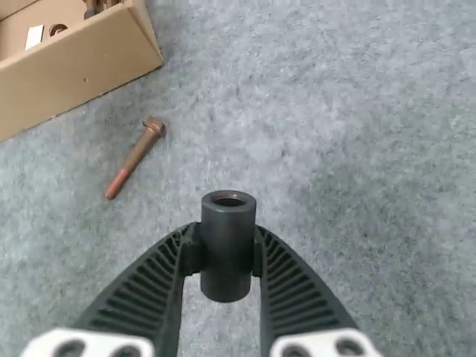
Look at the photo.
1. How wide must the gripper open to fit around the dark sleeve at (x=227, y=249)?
1.7 centimeters
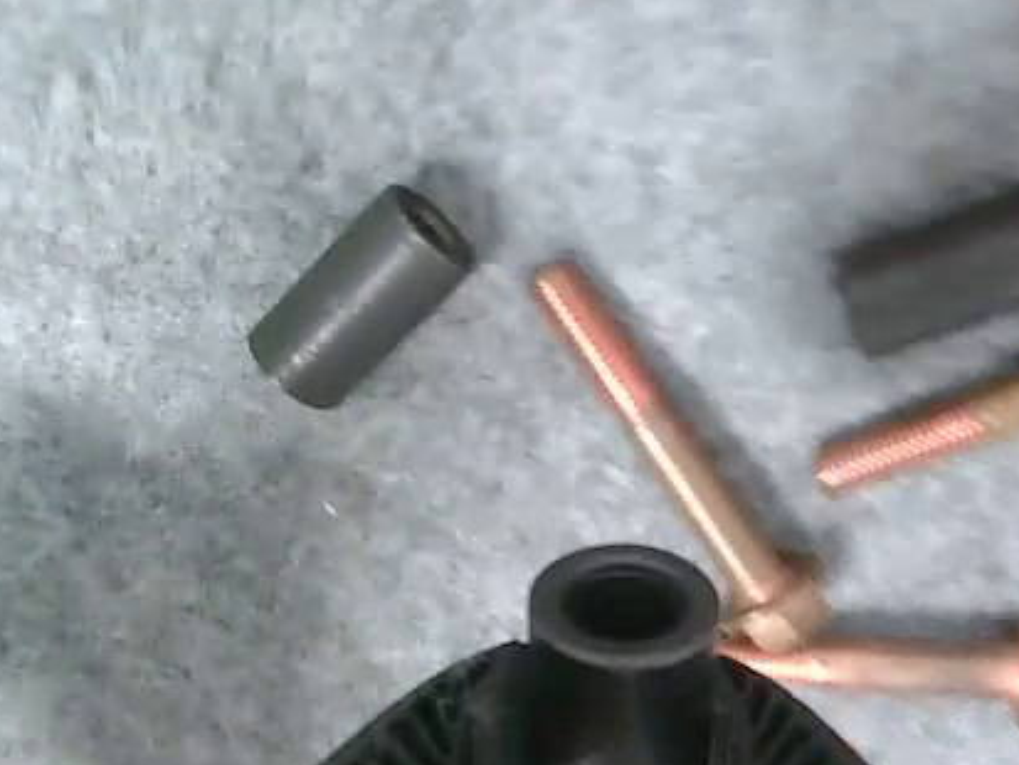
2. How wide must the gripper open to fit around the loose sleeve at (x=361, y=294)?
1.7 centimeters
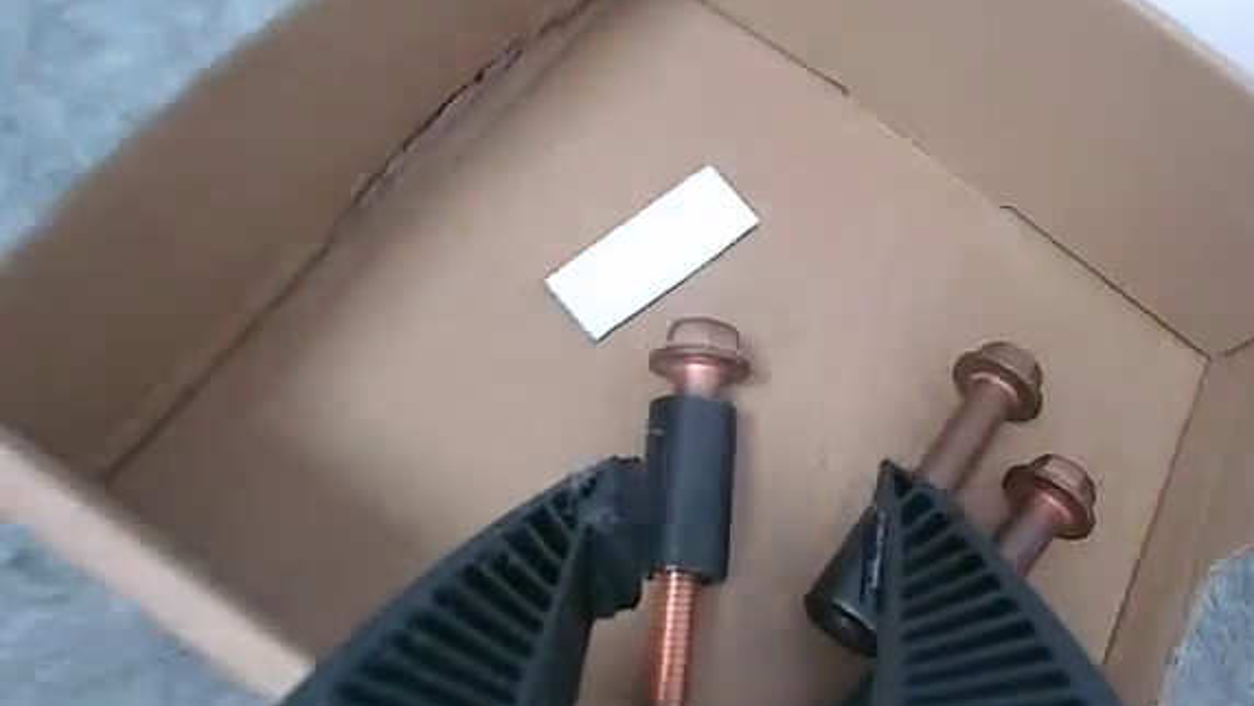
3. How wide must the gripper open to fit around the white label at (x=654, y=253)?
1.8 centimeters
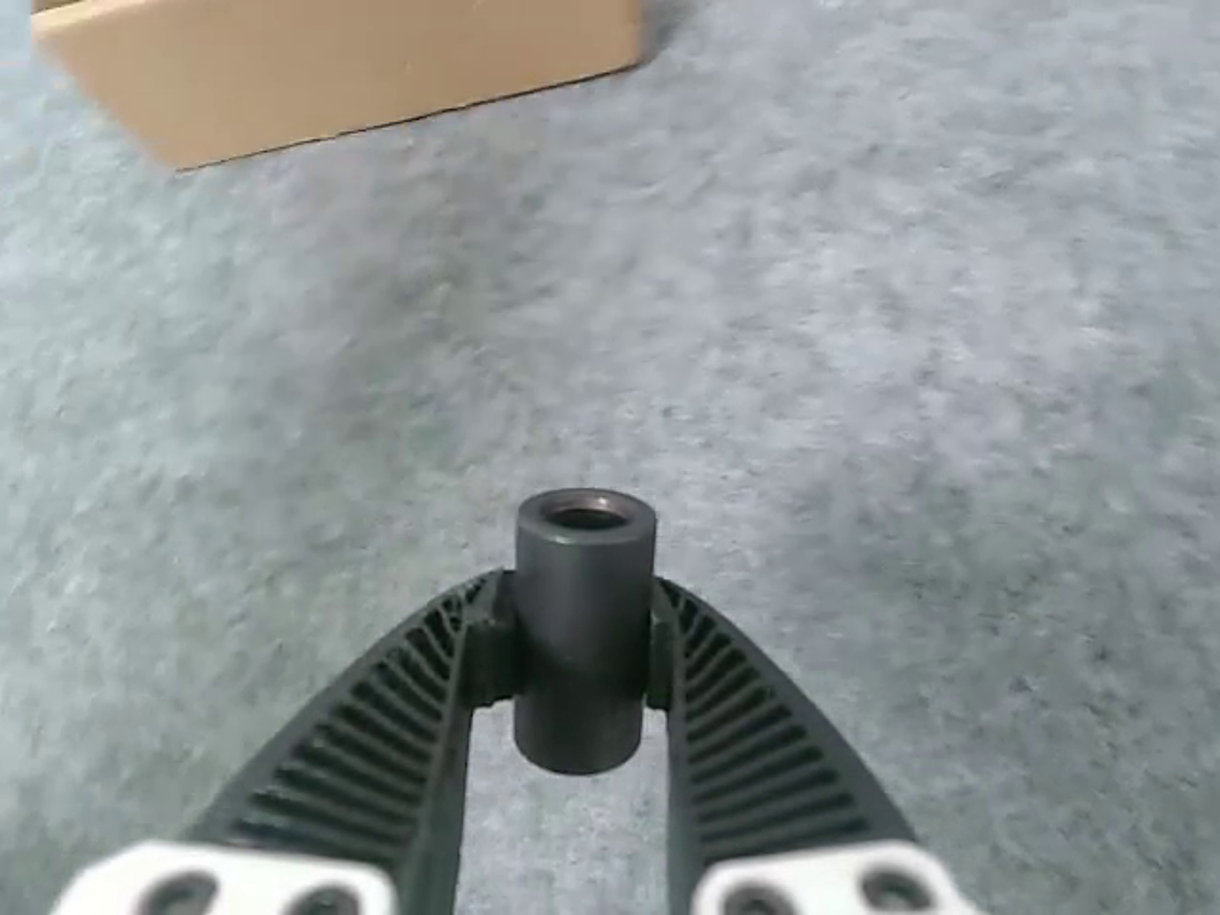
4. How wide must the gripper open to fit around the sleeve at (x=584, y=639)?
1.8 centimeters
